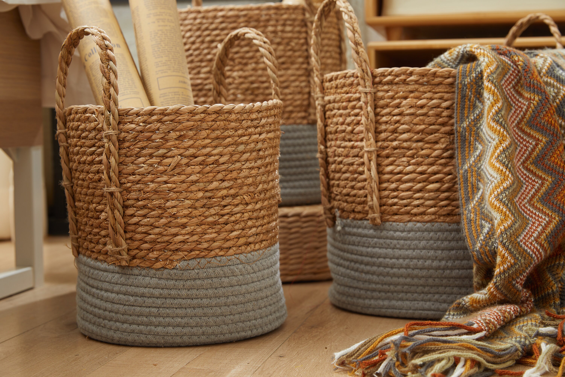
- measured depth of the woven straw basket at 172,209: 1104 mm.
- depth reading for the basket handle at 109,138: 1095 mm.
- viewer distance to the grey rope basket bottom at 181,300: 1126 mm.
- depth of the point at 260,243: 1178 mm.
- measured depth of the point at 354,284: 1277 mm.
- the basket rim at 396,72 z distance from camera: 1201 mm.
- camera-to-point at 446,141 distance: 1203 mm.
